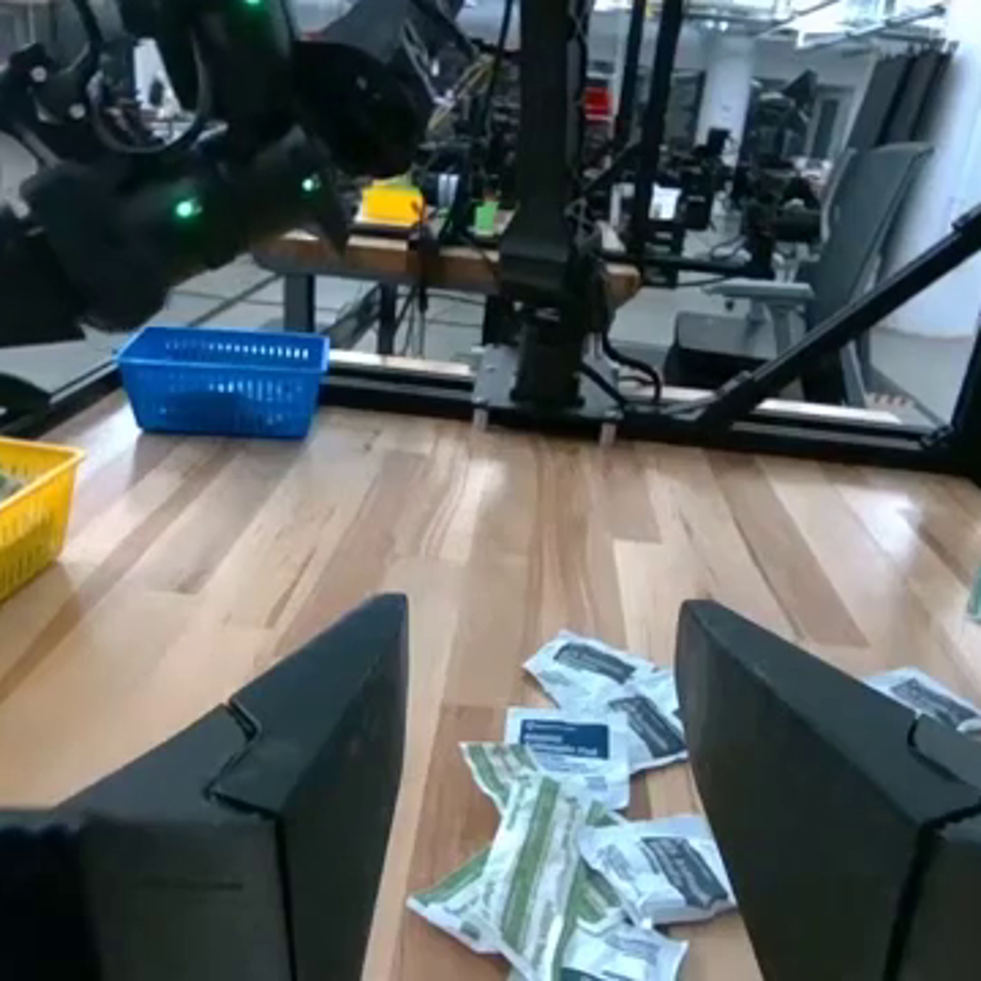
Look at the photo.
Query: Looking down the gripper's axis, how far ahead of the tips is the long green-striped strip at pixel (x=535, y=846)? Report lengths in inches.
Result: 6.1
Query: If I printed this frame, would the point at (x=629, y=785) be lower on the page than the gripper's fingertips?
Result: yes
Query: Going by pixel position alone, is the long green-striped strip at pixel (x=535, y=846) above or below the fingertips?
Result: below
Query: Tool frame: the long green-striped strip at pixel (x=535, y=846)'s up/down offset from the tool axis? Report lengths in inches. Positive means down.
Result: +6.5
